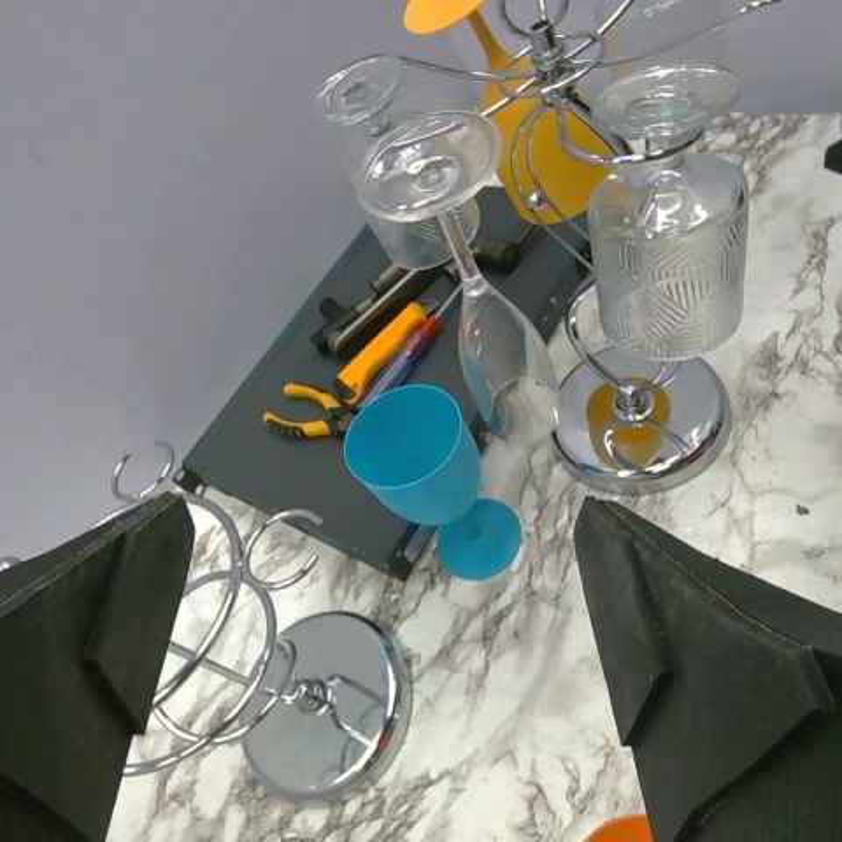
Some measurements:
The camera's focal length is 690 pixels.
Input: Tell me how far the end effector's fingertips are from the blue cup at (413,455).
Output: The gap is 36 cm.
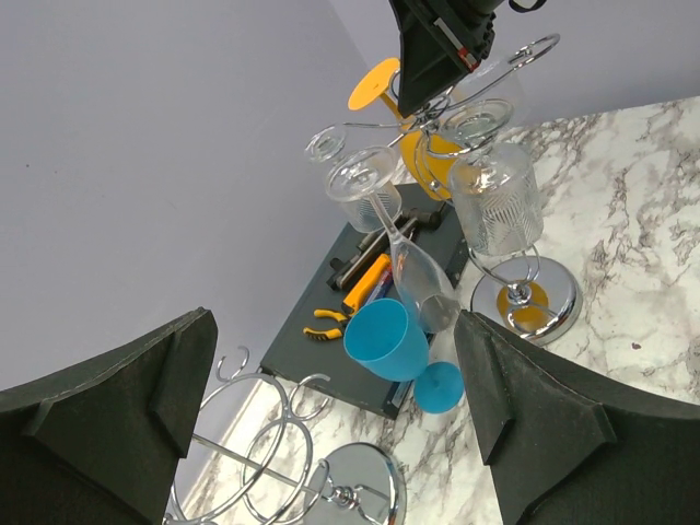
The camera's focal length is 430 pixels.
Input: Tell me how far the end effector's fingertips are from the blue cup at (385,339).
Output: The gap is 40 cm.
